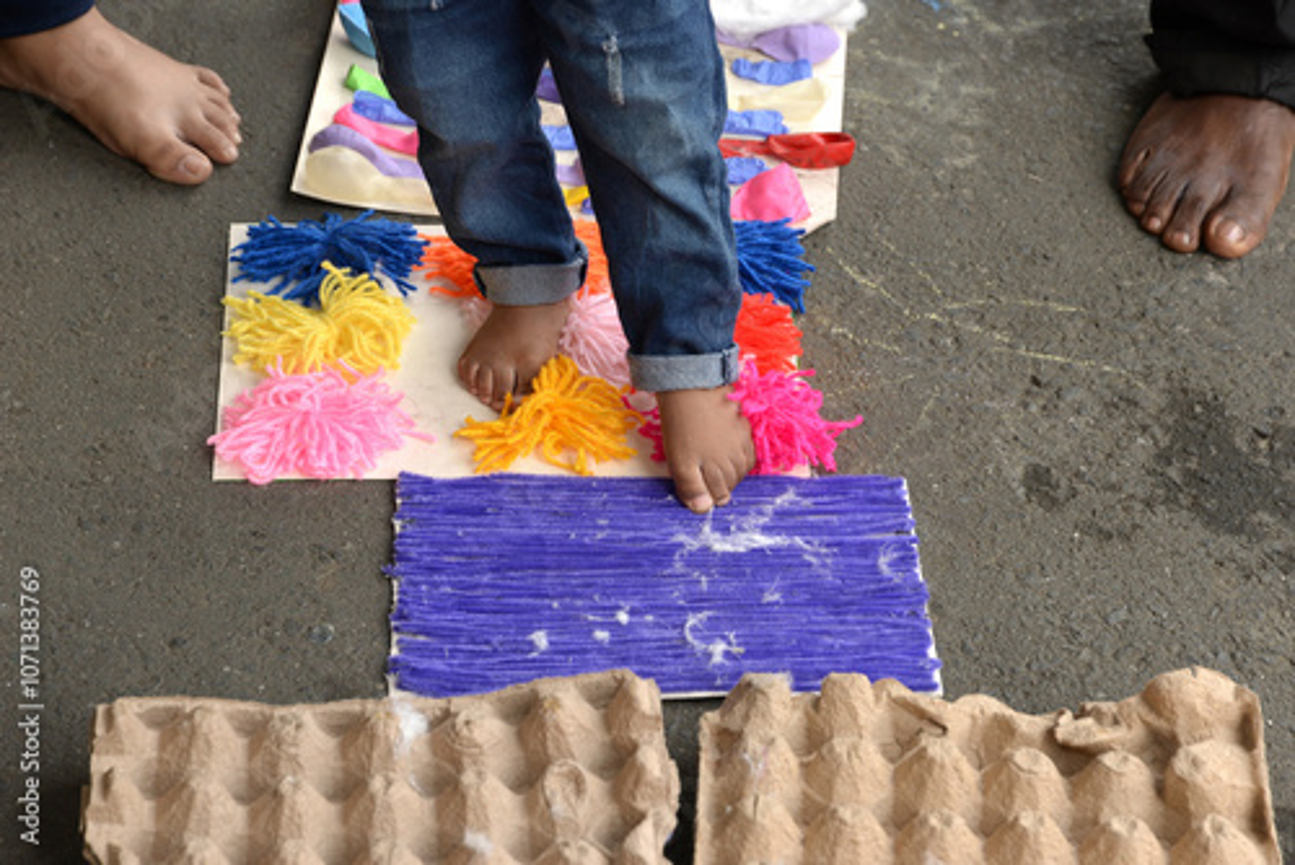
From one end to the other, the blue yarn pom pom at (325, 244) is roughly 12 cm.
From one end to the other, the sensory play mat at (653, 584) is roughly 29 cm.
